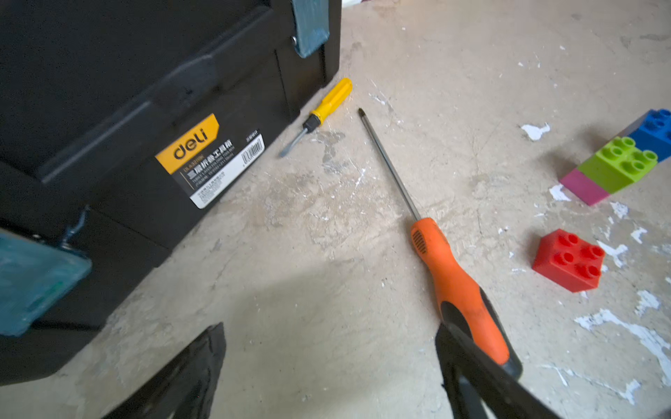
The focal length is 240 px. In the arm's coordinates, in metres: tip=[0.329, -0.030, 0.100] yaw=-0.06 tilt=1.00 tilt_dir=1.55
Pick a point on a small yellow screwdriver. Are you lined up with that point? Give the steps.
Small yellow screwdriver: at (329, 105)
Going straight down, the gripper lands at: (340, 344)
Gap right in the picture ≈ -0.009 m
Gap up in the picture ≈ 0.220 m
Picture right, in the arm's axes = (cos(yaw), sin(yaw)) = (cos(-0.06), sin(-0.06)) = (0.998, -0.060)
Picture up, in the arm's axes = (-sin(yaw), cos(yaw)) = (0.060, 0.998)
Move = gap right · picture right + gap up · picture up = -0.009 · (0.998, -0.060) + 0.220 · (0.060, 0.998) = (0.004, 0.220) m
New position = tip + move = (0.329, -0.030) + (0.004, 0.220) = (0.333, 0.190) m
Distance to move = √(0.004² + 0.220²) = 0.220 m
Lined up (within 0.02 m)? 0.220 ≥ 0.02, so no
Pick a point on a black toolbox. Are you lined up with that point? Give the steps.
Black toolbox: at (145, 108)
Going straight down, the gripper lands at: (340, 344)
Gap right in the picture ≈ -0.102 m
Gap up in the picture ≈ 0.104 m
Picture right, in the arm's axes = (cos(yaw), sin(yaw)) = (cos(-0.06), sin(-0.06)) = (0.998, -0.060)
Picture up, in the arm's axes = (-sin(yaw), cos(yaw)) = (0.060, 0.998)
Move = gap right · picture right + gap up · picture up = -0.102 · (0.998, -0.060) + 0.104 · (0.060, 0.998) = (-0.096, 0.110) m
New position = tip + move = (0.329, -0.030) + (-0.096, 0.110) = (0.233, 0.080) m
Distance to move = √((-0.096)² + 0.110²) = 0.146 m
Lined up (within 0.02 m)? 0.146 ≥ 0.02, so no
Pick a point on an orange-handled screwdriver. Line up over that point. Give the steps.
Orange-handled screwdriver: at (457, 290)
Going straight down, the gripper lands at: (340, 344)
Gap right in the picture ≈ 0.080 m
Gap up in the picture ≈ 0.029 m
Picture right, in the arm's axes = (cos(yaw), sin(yaw)) = (cos(-0.06), sin(-0.06)) = (0.998, -0.060)
Picture up, in the arm's axes = (-sin(yaw), cos(yaw)) = (0.060, 0.998)
Move = gap right · picture right + gap up · picture up = 0.080 · (0.998, -0.060) + 0.029 · (0.060, 0.998) = (0.082, 0.024) m
New position = tip + move = (0.329, -0.030) + (0.082, 0.024) = (0.411, -0.006) m
Distance to move = √(0.082² + 0.024²) = 0.085 m
Lined up before moving (within 0.02 m)? 0.085 ≥ 0.02, so no
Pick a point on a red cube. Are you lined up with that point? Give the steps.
Red cube: at (568, 259)
Going straight down, the gripper lands at: (340, 344)
Gap right in the picture ≈ 0.171 m
Gap up in the picture ≈ 0.050 m
Picture right, in the arm's axes = (cos(yaw), sin(yaw)) = (cos(-0.06), sin(-0.06)) = (0.998, -0.060)
Picture up, in the arm's axes = (-sin(yaw), cos(yaw)) = (0.060, 0.998)
Move = gap right · picture right + gap up · picture up = 0.171 · (0.998, -0.060) + 0.050 · (0.060, 0.998) = (0.174, 0.040) m
New position = tip + move = (0.329, -0.030) + (0.174, 0.040) = (0.503, 0.010) m
Distance to move = √(0.174² + 0.040²) = 0.179 m
Lined up (within 0.02 m)? 0.179 ≥ 0.02, so no
